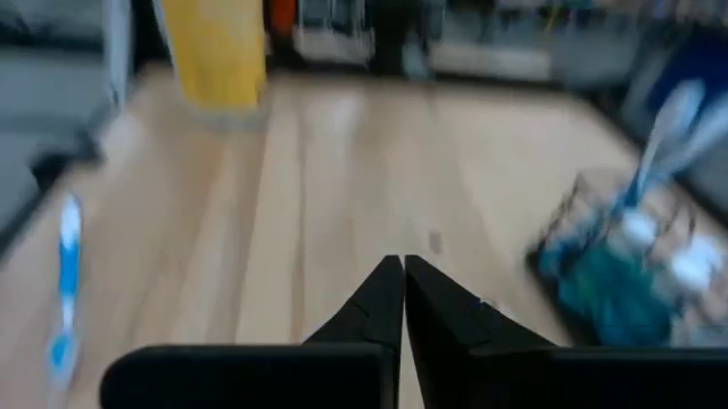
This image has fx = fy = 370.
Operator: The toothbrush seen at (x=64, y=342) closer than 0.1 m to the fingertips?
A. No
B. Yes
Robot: A
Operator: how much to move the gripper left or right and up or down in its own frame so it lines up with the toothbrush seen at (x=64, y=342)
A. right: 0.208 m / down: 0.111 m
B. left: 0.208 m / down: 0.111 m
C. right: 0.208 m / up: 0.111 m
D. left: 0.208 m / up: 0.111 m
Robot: B
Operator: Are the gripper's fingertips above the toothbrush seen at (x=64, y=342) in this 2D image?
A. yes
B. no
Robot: A
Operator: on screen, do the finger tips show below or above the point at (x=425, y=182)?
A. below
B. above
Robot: A
